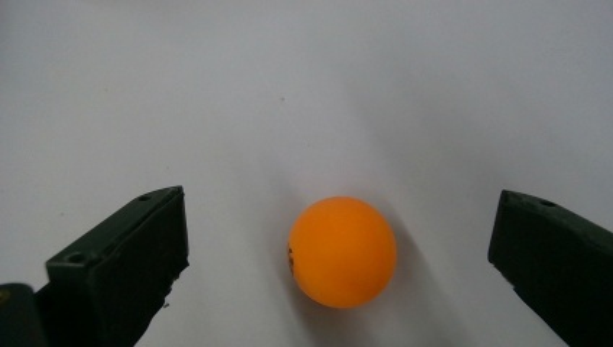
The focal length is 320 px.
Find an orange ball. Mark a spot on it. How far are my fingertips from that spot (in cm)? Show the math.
Where the fingertips would meet: pixel (330, 191), depth ≈ 11.2 cm
Orange ball: pixel (341, 247), depth ≈ 10.1 cm
Forward = object depth − fingertip depth = 10.1 − 11.2 = -1.1 cm
Right of the fingertips ≈ 0.3 cm
Down from the fingertips ≈ 1.7 cm
Total distance = √(forward² + right² + down²) = √((-1.1)² + 0.3² + 1.7²) = 2.0 cm
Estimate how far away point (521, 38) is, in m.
0.16
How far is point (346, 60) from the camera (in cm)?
17.0
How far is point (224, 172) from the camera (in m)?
0.15
